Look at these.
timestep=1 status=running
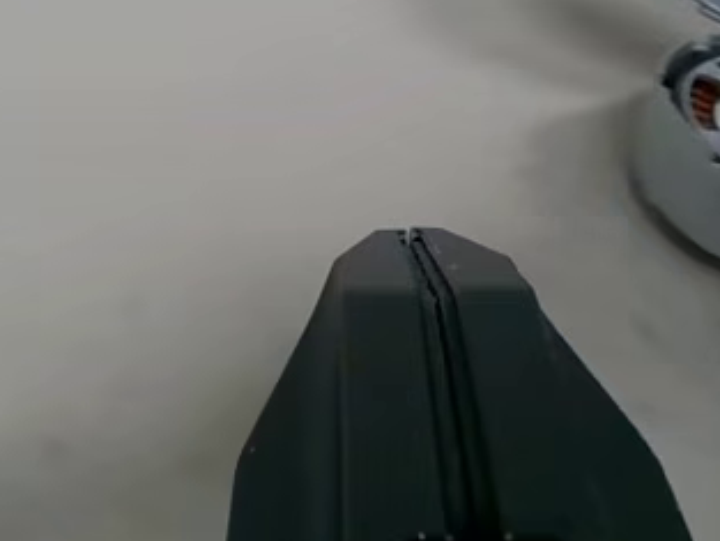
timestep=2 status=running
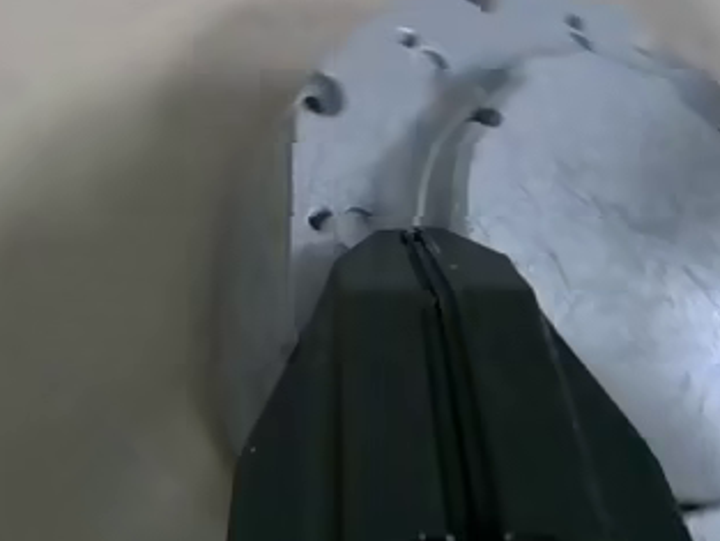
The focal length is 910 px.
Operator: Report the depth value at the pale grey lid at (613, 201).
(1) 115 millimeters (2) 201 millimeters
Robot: (1) 115 millimeters
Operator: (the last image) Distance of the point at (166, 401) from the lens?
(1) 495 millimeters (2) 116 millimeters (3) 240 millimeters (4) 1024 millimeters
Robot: (2) 116 millimeters
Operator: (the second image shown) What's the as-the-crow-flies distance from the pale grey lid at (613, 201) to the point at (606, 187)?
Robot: 2 millimeters
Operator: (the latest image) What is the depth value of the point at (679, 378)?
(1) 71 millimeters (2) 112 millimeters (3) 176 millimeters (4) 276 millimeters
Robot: (2) 112 millimeters
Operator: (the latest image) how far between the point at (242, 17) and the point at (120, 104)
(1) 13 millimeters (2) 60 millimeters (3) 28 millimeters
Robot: (3) 28 millimeters
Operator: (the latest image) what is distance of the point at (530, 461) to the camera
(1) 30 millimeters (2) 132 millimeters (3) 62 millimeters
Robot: (3) 62 millimeters
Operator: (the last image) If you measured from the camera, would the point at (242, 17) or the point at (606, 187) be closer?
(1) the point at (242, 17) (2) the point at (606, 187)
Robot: (2) the point at (606, 187)
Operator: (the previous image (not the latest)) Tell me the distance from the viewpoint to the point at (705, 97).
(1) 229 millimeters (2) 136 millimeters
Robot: (1) 229 millimeters
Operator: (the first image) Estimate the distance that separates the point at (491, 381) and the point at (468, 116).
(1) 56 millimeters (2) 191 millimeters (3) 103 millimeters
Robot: (2) 191 millimeters
